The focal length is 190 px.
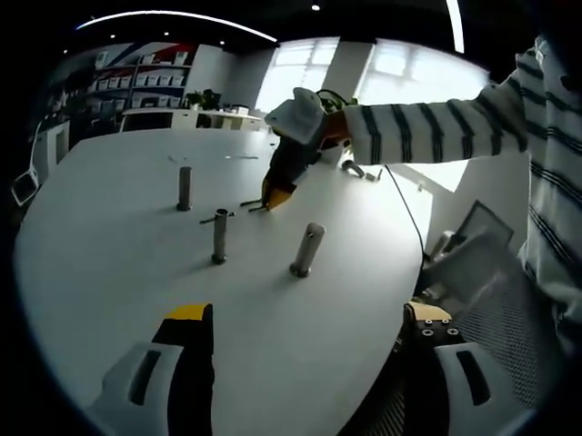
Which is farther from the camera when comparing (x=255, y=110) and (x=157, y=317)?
(x=255, y=110)

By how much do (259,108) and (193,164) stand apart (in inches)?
163.45

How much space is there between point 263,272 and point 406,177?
240.7cm

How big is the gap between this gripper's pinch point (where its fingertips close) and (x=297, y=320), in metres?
0.07

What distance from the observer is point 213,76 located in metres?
3.74

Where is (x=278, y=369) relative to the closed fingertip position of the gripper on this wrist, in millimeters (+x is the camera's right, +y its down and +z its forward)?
(-24, 68, 8)

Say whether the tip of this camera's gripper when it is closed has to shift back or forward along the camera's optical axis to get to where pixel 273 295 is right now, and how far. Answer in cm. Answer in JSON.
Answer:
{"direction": "forward", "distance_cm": 7.8}

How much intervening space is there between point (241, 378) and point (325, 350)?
0.275ft

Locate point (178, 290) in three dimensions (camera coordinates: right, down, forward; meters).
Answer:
(-0.125, 0.071, 0.153)

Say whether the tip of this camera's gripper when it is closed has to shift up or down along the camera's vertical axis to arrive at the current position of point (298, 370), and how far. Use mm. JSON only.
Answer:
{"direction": "down", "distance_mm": 72}

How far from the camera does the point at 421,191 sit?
55.50 inches

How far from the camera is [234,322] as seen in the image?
150 millimetres

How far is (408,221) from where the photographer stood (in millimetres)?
572

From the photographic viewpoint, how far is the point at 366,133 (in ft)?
0.80

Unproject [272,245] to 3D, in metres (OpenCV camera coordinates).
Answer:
(-0.043, 0.036, 0.265)

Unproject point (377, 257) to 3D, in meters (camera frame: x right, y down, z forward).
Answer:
(0.136, 0.068, 0.323)

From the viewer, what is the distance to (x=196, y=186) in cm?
33.5

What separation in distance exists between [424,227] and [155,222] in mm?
736

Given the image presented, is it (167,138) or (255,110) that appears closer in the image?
(167,138)

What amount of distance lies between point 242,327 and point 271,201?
20.5cm

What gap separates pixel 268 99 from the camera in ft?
11.54

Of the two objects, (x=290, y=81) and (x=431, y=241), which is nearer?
(x=431, y=241)

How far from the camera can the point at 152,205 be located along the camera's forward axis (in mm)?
240

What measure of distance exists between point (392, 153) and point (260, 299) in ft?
0.86

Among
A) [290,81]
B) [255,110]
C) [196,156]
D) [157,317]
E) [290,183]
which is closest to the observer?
[157,317]

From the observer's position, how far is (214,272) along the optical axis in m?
0.19

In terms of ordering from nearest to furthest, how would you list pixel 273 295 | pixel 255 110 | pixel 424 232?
pixel 273 295, pixel 424 232, pixel 255 110
